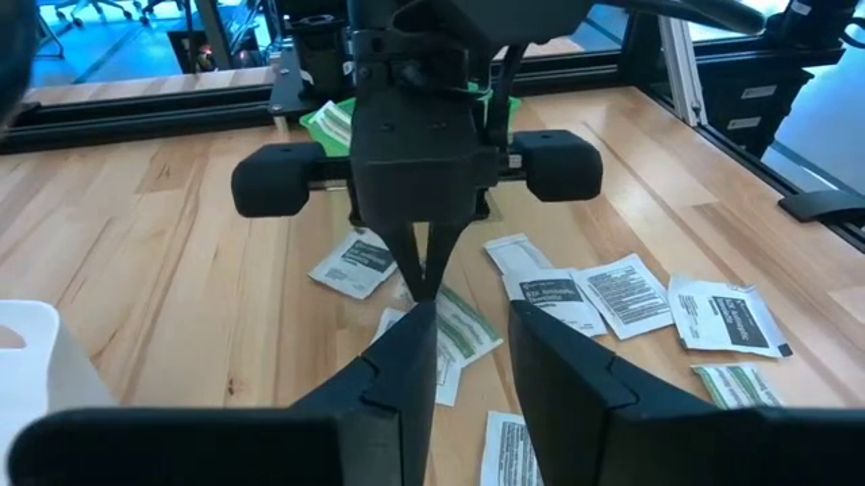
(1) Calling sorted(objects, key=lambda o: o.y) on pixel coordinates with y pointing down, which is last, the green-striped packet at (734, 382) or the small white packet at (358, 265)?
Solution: The green-striped packet.
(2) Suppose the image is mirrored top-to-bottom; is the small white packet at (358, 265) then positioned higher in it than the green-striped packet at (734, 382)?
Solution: No.
